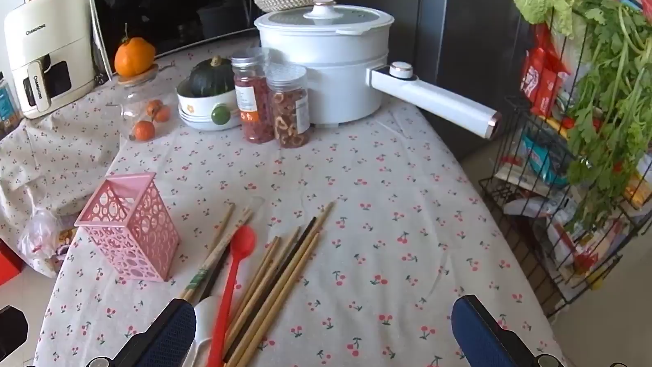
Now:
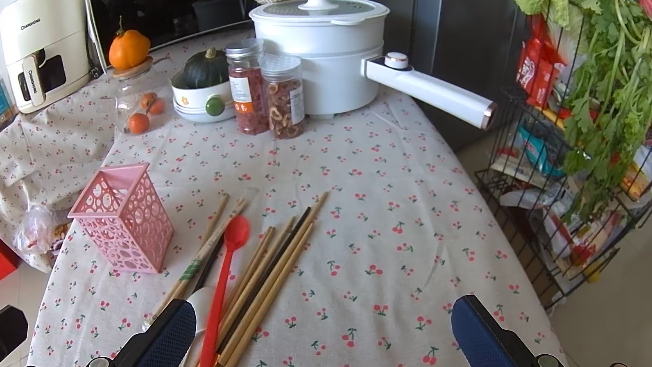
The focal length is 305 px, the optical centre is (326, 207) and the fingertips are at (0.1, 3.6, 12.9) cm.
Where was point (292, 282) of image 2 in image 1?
[297, 291]
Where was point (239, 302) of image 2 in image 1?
[245, 311]
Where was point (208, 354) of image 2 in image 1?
[215, 362]
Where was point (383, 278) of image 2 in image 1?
[388, 288]
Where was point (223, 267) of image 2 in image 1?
[229, 276]
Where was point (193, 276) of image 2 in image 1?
[199, 286]
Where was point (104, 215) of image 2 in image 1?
[110, 224]
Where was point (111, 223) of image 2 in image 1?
[118, 232]
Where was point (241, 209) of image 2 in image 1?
[247, 218]
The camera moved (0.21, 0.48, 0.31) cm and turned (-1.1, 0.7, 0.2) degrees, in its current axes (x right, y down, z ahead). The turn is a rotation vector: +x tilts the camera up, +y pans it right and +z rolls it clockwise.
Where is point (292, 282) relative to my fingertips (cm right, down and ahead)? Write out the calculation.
Match in image 1: (297, 291)
Lens distortion: small
Corrected for the turn = (297, 291) rotated by (1.1, -0.7, -0.2) degrees = (294, 285)
Parallax in y = 285 − 282 = 3 px, too small to triangulate
Estimated depth ≈ 29.5 cm
Right of the camera ≈ -3.4 cm
Down from the camera ≈ 7.4 cm
Offset = (right, down, depth) − fingertips = (-3.4, 7.4, 29.5) − (0.1, 3.6, 12.9) = (-3.5, 3.8, 16.6) cm
Between the fingers? no
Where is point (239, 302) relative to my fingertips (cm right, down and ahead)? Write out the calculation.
Match in image 1: (245, 311)
Lens distortion: small
Corrected for the turn = (245, 311) rotated by (1.1, -0.7, -0.2) degrees = (242, 305)
Parallax in x = 242 − 239 = 3 px, too small to triangulate
Estimated depth ≈ 27.0 cm
Right of the camera ≈ -8.2 cm
Down from the camera ≈ 9.0 cm
Offset = (right, down, depth) − fingertips = (-8.2, 9.0, 27.0) − (0.1, 3.6, 12.9) = (-8.3, 5.4, 14.1) cm
Between the fingers? no
